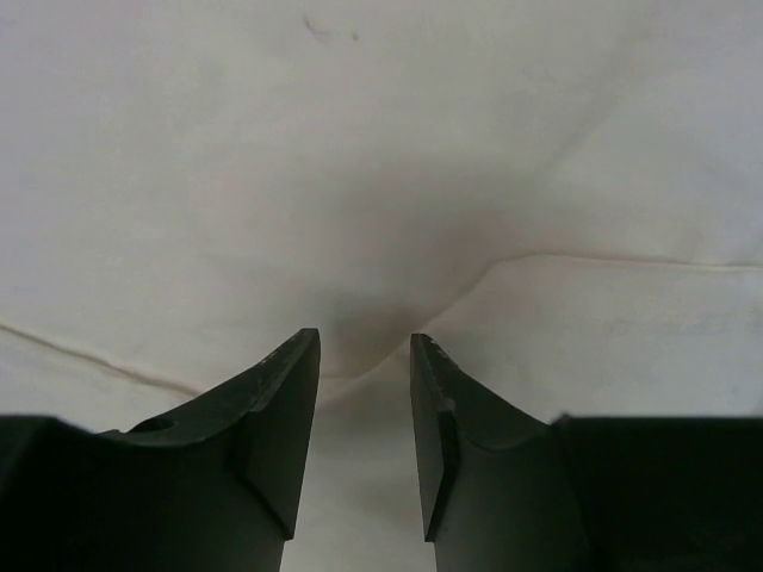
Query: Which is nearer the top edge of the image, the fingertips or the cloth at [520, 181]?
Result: the cloth at [520, 181]
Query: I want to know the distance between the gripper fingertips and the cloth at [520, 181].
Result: 2.9 in
